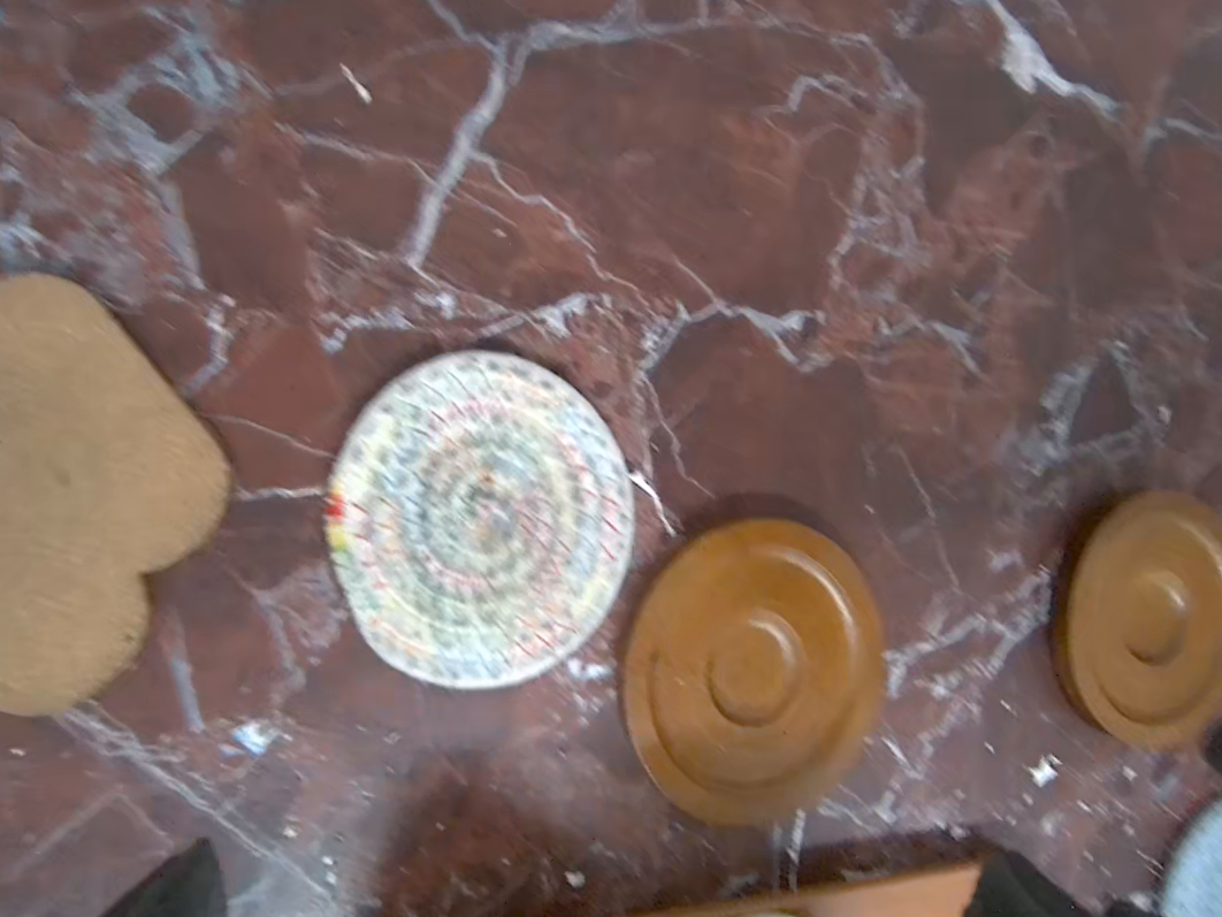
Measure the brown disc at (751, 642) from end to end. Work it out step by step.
True size ≈ 10.8 cm
Edge pixels: (747, 520), (758, 822)
Size in pixels = sqrt((758 - 747)^2 + (822 - 520)^2) = 302 px
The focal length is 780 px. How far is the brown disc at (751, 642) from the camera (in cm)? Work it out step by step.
Depth = focal length * true size / size in pixels = 780 * 10.8 / 302 = 27.9 cm
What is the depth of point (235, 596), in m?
0.25
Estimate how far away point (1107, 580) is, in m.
0.34
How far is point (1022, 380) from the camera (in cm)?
33.9
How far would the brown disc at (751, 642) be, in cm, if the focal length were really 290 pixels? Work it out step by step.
Depth = focal length * true size / size in pixels = 290 * 10.8 / 302 = 10.4 cm
